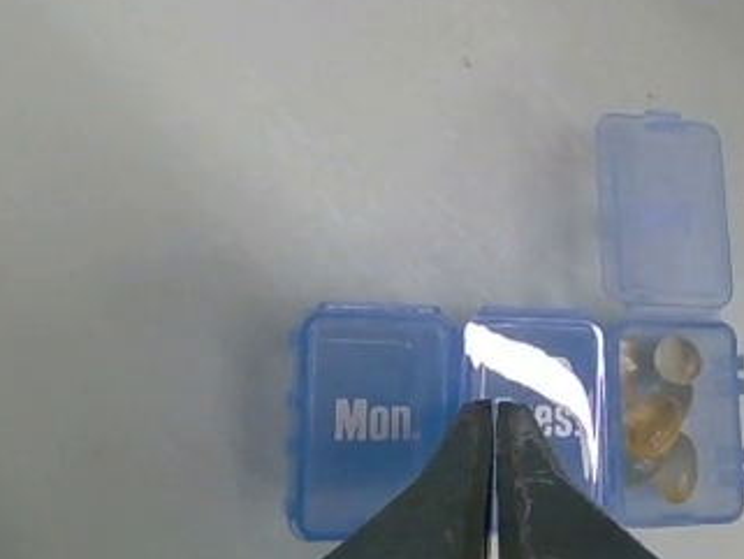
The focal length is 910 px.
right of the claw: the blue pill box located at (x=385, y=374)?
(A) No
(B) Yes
A
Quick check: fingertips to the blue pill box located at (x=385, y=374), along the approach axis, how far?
0.2 in
